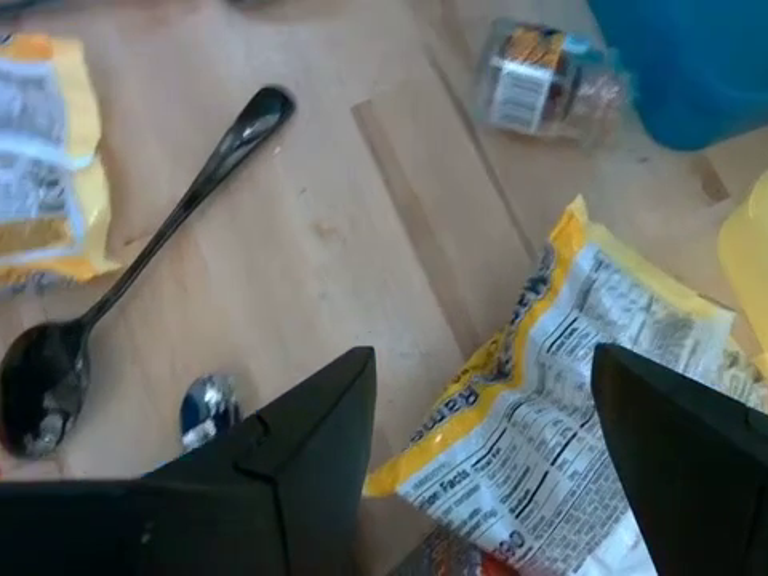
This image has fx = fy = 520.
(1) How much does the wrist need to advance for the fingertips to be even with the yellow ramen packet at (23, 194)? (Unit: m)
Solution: 0.112
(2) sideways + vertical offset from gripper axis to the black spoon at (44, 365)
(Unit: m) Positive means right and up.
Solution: [-0.183, -0.054]
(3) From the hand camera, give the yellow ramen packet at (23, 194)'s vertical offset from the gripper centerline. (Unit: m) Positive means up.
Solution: +0.017
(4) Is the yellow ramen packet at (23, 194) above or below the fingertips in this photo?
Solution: above
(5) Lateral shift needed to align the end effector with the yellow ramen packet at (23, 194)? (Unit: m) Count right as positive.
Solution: -0.182
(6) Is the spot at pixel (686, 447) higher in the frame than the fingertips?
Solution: no
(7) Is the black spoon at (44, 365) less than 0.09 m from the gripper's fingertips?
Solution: no
